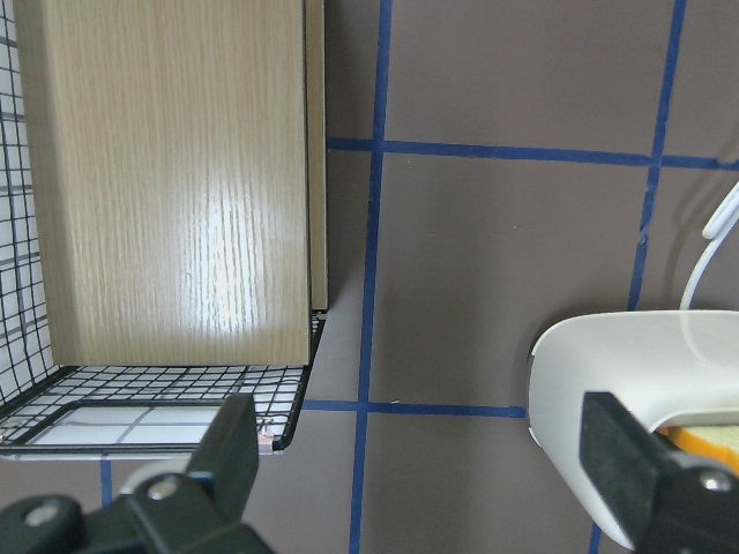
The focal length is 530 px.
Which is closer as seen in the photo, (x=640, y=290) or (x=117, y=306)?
(x=117, y=306)

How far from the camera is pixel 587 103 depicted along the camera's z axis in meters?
0.462

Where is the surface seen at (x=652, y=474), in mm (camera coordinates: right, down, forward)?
(56, 40, 108)

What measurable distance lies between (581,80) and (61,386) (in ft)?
1.579

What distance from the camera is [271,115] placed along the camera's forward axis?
367mm

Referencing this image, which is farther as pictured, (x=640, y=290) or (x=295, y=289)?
(x=640, y=290)

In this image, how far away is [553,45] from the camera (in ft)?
1.494

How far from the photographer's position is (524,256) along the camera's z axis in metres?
0.478

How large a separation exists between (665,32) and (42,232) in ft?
1.703

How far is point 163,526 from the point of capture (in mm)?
90

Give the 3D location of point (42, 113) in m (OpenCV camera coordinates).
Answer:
(-0.222, -0.109, 0.356)

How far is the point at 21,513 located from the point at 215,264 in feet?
0.943

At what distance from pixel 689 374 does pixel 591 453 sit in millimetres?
277

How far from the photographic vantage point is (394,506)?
19.90 inches

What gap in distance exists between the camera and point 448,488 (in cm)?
50.4

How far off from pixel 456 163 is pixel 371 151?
75 millimetres

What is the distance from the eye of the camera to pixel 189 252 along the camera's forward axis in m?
0.370

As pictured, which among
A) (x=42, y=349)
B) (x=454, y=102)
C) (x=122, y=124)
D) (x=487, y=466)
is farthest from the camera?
(x=487, y=466)

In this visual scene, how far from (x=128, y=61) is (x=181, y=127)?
54 millimetres

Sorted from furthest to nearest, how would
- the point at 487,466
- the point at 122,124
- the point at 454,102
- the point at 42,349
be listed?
the point at 487,466 > the point at 454,102 > the point at 42,349 > the point at 122,124

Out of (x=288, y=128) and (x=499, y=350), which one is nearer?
(x=288, y=128)

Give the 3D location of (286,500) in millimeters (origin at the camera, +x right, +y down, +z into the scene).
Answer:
(-82, 211, 502)

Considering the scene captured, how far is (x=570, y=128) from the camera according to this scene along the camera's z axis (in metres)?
0.465
